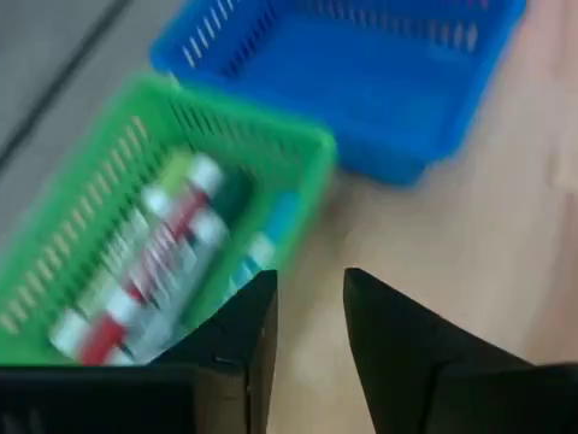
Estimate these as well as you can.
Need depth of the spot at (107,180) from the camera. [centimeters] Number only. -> 19.2
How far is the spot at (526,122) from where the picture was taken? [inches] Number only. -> 7.9
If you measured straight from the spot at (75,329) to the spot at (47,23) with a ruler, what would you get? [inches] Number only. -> 82.5
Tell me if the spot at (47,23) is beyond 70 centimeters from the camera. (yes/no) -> Yes
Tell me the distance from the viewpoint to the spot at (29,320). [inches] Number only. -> 7.0
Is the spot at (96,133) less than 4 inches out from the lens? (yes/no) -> No
